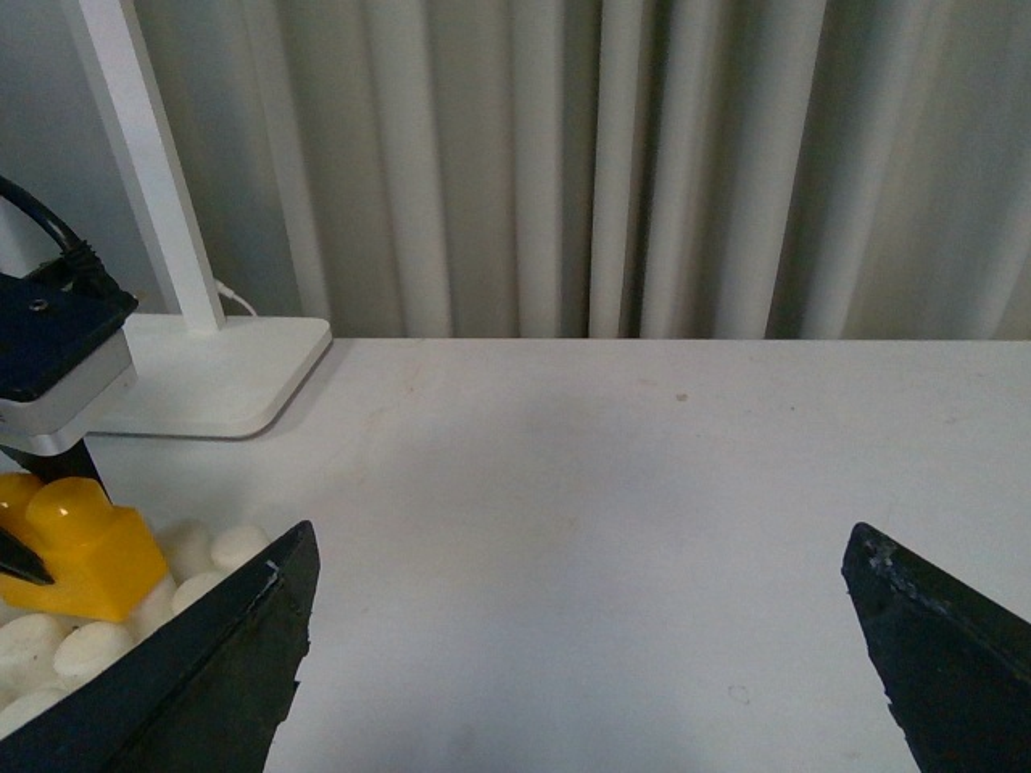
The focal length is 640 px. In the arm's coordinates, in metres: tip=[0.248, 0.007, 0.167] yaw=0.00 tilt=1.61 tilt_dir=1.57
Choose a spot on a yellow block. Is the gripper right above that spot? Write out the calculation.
Yellow block: at (102, 556)
Going straight down, the gripper lands: below the picture
Gap right in the picture ≈ -0.174 m
Gap up in the picture ≈ 0.113 m
Picture right, in the arm's axes = (cos(yaw), sin(yaw)) = (cos(0.00), sin(0.00)) = (1.000, 0.000)
Picture up, in the arm's axes = (-sin(yaw), cos(yaw)) = (0.000, 1.000)
Move = gap right · picture right + gap up · picture up = -0.174 · (1.000, 0.000) + 0.113 · (0.000, 1.000) = (-0.174, 0.113) m
Goal = tip + move = (0.248, 0.007) + (-0.174, 0.113) = (0.074, 0.120) m
Distance to move = √((-0.174)² + 0.113²) = 0.207 m
Lined up (within 0.02 m)? 0.207 ≥ 0.02, so no
